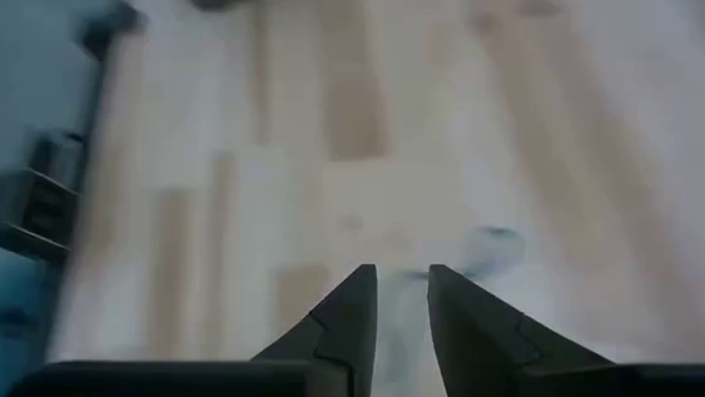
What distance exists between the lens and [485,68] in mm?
325

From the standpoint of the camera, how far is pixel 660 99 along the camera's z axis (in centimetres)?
29.3

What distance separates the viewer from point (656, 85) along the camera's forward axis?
0.981ft

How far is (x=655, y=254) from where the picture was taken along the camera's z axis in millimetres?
244

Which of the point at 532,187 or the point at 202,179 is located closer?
the point at 532,187

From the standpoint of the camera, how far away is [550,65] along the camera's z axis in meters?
0.319

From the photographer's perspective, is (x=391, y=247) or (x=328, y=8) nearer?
(x=391, y=247)

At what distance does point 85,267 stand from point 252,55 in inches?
8.41

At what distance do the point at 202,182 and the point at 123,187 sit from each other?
2.49 inches

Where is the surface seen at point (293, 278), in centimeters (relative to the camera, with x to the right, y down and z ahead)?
(-3.8, 5.3, 26.6)

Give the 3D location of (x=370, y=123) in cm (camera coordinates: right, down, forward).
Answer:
(1.4, -5.8, 31.5)

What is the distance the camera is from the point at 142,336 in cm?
26.1

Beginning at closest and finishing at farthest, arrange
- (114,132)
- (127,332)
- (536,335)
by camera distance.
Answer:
(536,335)
(127,332)
(114,132)

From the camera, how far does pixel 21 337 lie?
0.264 m

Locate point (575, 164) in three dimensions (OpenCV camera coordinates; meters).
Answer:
(0.156, -0.024, 0.278)

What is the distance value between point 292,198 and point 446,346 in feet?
0.715

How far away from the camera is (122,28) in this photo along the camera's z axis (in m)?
0.394

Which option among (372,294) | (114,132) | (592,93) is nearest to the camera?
(372,294)

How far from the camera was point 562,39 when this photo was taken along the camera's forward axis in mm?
330

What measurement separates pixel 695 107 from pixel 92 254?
450 millimetres

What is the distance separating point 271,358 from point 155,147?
0.314m

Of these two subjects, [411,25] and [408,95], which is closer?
[408,95]

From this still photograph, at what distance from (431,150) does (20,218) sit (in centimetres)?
27.3
